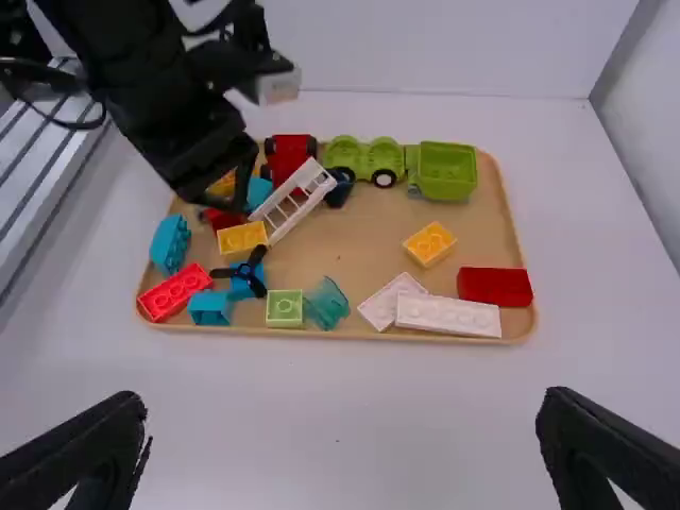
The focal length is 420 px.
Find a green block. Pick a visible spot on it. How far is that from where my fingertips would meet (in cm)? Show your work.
Where the fingertips would meet: at (344, 412), depth ≈ 9.5 cm
Green block: at (284, 303), depth ≈ 38.3 cm
Ahead = object depth - fingertip depth = 38.3 - 9.5 = 28.8 cm
Right of the fingertips ≈ -5.3 cm
Down from the fingertips ≈ 0.5 cm
Distance = √(ahead² + right² + down²) = √(28.8² + (-5.3)² + 0.5²) = 29.3 cm
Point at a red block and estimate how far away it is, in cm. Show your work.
Location: (494, 286)
Edges: (457, 285), (530, 288)
Apparent size = √((530 - 457)² + (288 - 285)²) = 73 px
True size ≈ 6.8 cm
Depth = focal length × true size / apparent size = 420 × 6.8 / 73 = 39.1 cm
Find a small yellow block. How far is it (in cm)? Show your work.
Location: (430, 243)
Edges: (420, 230), (441, 258)
Apparent size = √((441 - 420)² + (258 - 230)²) = 35 px
True size ≈ 3.6 cm
Depth = focal length × true size / apparent size = 420 × 3.6 / 35 = 43.2 cm
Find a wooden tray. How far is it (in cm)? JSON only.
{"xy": [351, 243], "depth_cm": 44.9}
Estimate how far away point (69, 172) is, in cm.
47.9
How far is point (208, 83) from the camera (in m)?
0.289
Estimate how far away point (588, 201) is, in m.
0.495
